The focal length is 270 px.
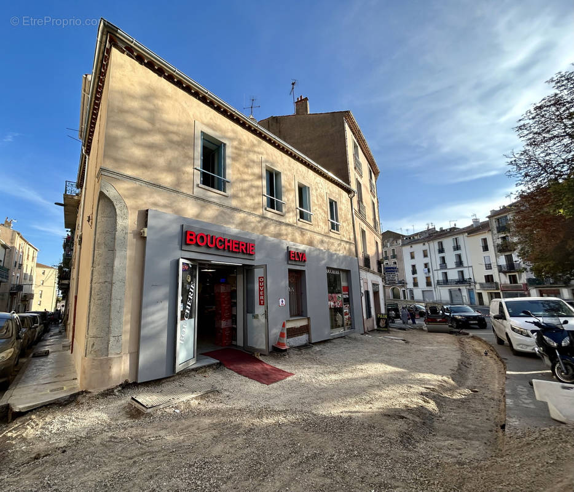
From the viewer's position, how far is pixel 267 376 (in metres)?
6.25

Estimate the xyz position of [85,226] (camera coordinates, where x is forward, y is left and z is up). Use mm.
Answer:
(8484, 6266, 603)

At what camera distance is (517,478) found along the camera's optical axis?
2402mm

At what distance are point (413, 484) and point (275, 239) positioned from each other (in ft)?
24.0

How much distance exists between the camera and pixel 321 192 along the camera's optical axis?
12844mm

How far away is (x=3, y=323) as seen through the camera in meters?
6.32

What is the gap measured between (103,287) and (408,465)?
220 inches

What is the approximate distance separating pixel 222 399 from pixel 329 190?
10745mm

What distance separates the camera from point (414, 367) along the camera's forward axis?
24.0 ft

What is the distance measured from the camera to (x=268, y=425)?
390 cm

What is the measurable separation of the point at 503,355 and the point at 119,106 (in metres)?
12.4

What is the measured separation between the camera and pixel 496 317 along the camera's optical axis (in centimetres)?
930

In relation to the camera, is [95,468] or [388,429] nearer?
[95,468]

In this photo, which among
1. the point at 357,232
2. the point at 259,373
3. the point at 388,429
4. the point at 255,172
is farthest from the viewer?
the point at 357,232

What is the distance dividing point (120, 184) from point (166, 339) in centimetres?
341

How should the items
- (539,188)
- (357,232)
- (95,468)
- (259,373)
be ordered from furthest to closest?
(357,232) → (539,188) → (259,373) → (95,468)

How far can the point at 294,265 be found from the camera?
9.88 m

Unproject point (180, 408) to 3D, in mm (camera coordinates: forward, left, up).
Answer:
(4508, 1764, -2689)

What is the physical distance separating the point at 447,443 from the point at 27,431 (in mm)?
5547

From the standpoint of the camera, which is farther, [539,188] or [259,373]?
[539,188]

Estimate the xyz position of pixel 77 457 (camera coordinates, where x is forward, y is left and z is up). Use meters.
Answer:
(3.11, 2.39, -2.42)

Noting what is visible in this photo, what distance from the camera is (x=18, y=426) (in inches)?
152

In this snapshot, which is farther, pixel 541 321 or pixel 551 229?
pixel 551 229
